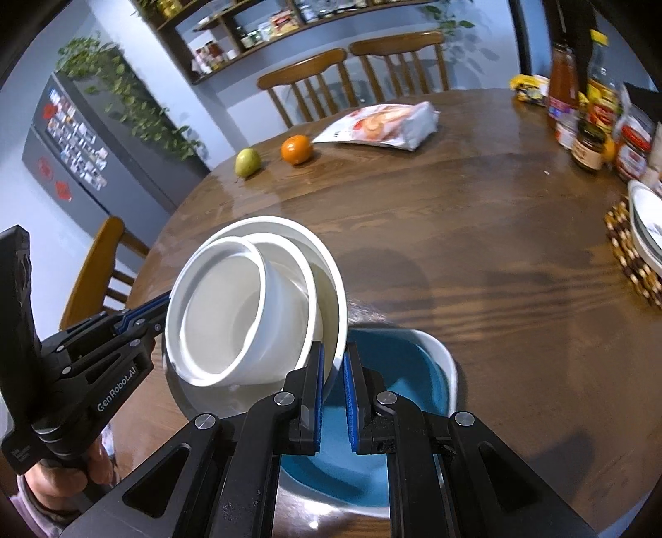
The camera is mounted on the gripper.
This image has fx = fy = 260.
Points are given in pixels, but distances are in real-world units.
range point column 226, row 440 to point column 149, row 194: 135.6 cm
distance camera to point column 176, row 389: 14.2 cm
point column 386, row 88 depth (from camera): 96.7 cm
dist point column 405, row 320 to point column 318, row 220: 18.4 cm
